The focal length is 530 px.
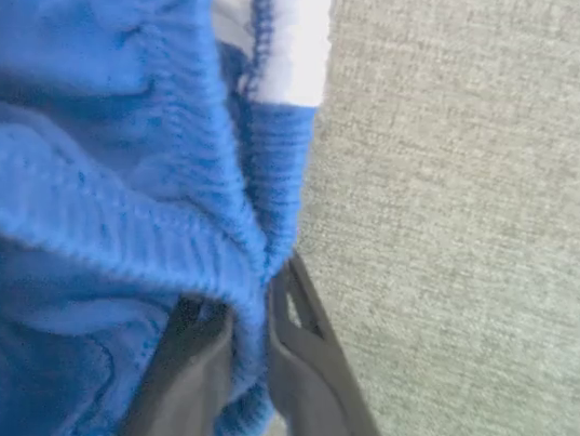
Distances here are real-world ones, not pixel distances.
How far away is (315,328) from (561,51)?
0.082 m

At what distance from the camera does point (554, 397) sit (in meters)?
0.120

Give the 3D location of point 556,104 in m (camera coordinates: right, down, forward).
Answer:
(0.056, -0.024, 0.118)

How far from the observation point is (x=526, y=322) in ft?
0.395

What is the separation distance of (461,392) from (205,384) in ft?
0.237

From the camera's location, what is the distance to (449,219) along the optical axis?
122mm

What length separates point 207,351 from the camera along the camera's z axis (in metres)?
0.077

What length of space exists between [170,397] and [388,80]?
86mm

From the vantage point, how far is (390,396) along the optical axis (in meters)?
0.126

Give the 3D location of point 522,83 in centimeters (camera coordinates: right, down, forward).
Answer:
(4.9, -2.9, 11.9)

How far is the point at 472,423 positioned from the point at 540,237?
0.142ft

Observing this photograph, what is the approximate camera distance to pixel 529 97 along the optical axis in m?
0.119

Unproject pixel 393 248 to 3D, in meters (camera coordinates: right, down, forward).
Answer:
(0.023, 0.007, 0.124)

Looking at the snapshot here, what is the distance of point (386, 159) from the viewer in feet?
0.407

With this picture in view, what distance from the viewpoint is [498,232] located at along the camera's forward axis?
0.121 meters

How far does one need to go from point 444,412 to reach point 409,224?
0.139 ft

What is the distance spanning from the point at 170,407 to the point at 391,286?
2.72 inches

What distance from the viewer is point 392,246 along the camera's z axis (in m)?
0.124
